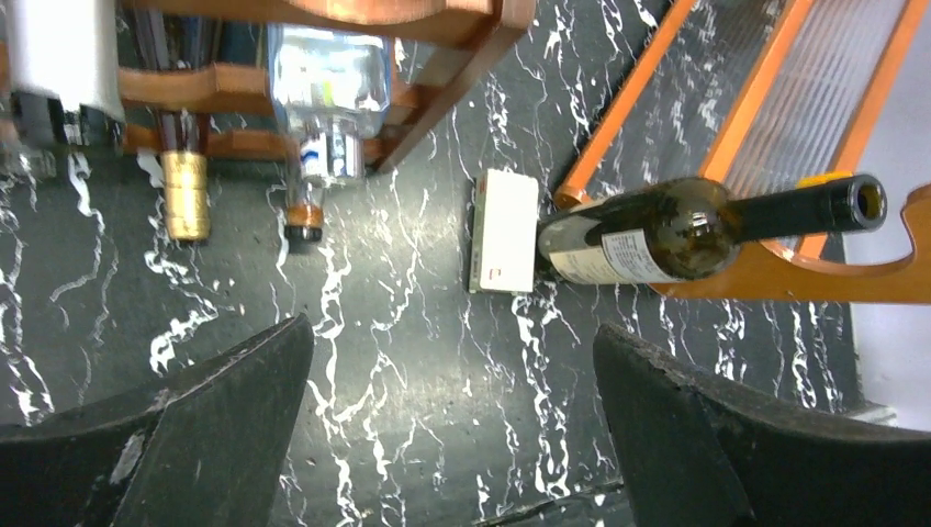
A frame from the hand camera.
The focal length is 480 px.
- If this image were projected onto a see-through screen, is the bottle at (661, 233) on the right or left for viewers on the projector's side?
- right
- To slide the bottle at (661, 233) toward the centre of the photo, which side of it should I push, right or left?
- right
